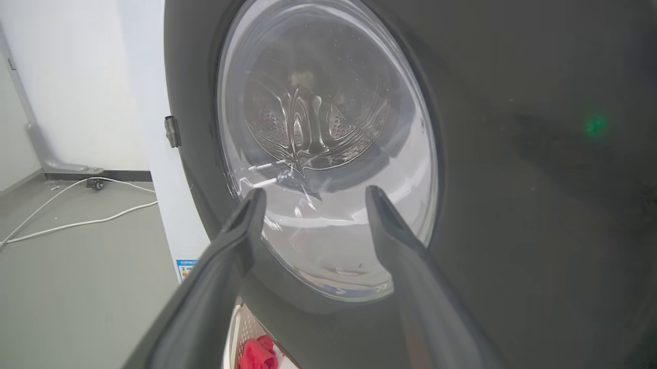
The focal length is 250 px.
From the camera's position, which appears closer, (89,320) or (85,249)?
(89,320)

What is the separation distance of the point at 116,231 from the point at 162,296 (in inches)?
13.77

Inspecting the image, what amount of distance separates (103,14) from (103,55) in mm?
129

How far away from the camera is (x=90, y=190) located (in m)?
0.976

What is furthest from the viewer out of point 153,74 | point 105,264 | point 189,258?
point 105,264

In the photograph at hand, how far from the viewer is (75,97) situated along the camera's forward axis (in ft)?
2.840

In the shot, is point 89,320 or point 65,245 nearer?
point 89,320

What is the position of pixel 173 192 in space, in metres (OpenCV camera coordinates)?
(-0.279, 0.029, 0.463)

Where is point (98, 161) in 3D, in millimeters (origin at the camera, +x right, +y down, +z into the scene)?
(-915, -66, 998)

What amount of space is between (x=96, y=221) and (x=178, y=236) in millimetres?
566

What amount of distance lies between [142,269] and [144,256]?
0.053 meters

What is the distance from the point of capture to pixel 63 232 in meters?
0.772

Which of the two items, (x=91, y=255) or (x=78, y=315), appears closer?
(x=78, y=315)

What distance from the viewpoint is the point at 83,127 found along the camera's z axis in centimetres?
92.3

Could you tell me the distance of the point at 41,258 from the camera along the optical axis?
0.678m

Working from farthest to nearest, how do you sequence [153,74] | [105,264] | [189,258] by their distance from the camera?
1. [105,264]
2. [189,258]
3. [153,74]

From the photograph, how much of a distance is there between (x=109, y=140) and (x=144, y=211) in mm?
339

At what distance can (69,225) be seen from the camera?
0.801 m

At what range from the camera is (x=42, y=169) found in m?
0.946

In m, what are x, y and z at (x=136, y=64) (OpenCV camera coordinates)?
(-0.269, -0.162, 0.353)

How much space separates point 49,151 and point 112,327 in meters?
0.842

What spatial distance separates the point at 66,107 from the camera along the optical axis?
34.54 inches

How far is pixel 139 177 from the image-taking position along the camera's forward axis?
1.062m
